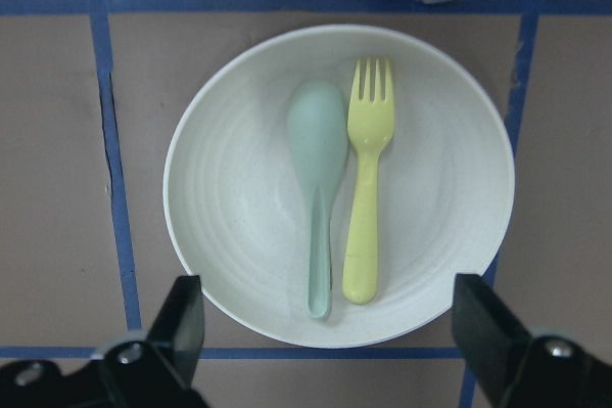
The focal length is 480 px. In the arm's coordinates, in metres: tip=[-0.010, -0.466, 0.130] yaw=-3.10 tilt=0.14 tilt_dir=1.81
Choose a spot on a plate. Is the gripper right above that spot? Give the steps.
Plate: pixel (231, 194)
Going straight down, the gripper lands at: (311, 167)
Offset right in the picture ≈ -0.050 m
Offset up in the picture ≈ -0.020 m
Picture right, in the arm's axes = (cos(yaw), sin(yaw)) = (cos(-3.10), sin(-3.10)) = (-0.999, -0.042)
Picture up, in the arm's axes = (-sin(yaw), cos(yaw)) = (0.042, -0.999)
Move = offset right × picture right + offset up × picture up = -0.050 × (-0.999, -0.042) + (-0.020) × (0.042, -0.999) = (0.049, 0.022) m
Goal = tip + move = (-0.010, -0.466) + (0.049, 0.022) = (0.039, -0.444) m
Length of the move = √(0.049² + 0.022²) = 0.054 m
Lined up (within 0.02 m)? 0.054 ≥ 0.02, so no
